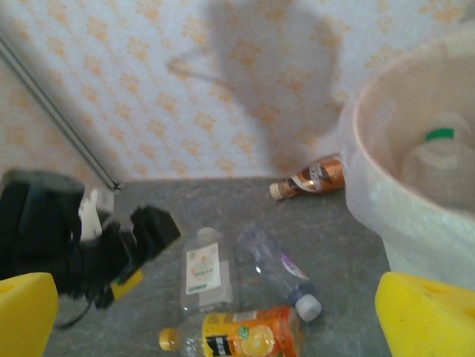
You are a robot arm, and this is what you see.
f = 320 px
Question: Nudging the green-capped bottle seen at [442, 157] sideways with fingers on its right side in the camera's view: toward the gripper or away from the gripper?
Answer: Toward the gripper

Question: To look directly at the green-capped bottle seen at [442, 157], should a person sharing the camera's viewpoint turn right or left?
Answer: Right

Question: To keep a napkin apart from the bin seen at [417, 227], which side of the photo, left or right, should it be placed on?
Answer: Left

